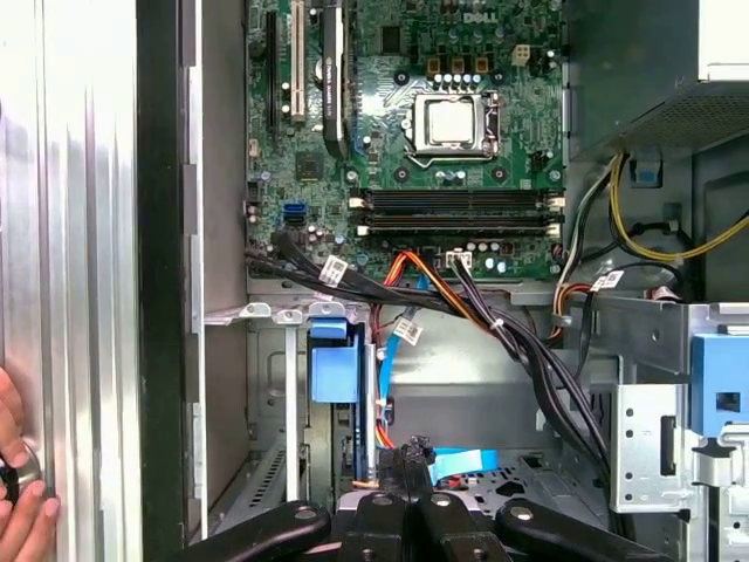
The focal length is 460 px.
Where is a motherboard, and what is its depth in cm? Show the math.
Position in the image: (404, 117)
Endpoints: (248, 140), (561, 140)
Apparent span = 561 - 248 = 313 px
Real span: about 24.2 cm
Depth = focal length * real span / apparent span = 460 * 24.2 / 313 = 35.6 cm
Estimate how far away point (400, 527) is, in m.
0.099
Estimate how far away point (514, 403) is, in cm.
38.0
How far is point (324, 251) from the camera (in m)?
0.359
